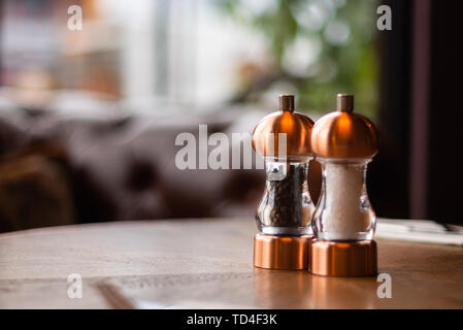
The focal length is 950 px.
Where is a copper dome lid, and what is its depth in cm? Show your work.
Position in the image: (344, 133)
Endpoints: (312, 130), (376, 135)
Size in pixels = sqrt((376 - 312)**2 + (135 - 130)**2) = 64 px
True size ~ 5.2 cm
Depth = focal length * true size / size in pixels = 950 * 5.2 / 64 = 77.2 cm
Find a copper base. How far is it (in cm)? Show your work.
Position in the image: (343, 258)
Endpoints: (309, 258), (376, 259)
Size in pixels = sqrt((376 - 309)**2 + (259 - 258)**2) = 67 px
True size ~ 5.4 cm
Depth = focal length * true size / size in pixels = 950 * 5.4 / 67 = 76.6 cm
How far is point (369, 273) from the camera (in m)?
0.780
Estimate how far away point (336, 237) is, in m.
0.780
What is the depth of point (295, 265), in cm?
79.9
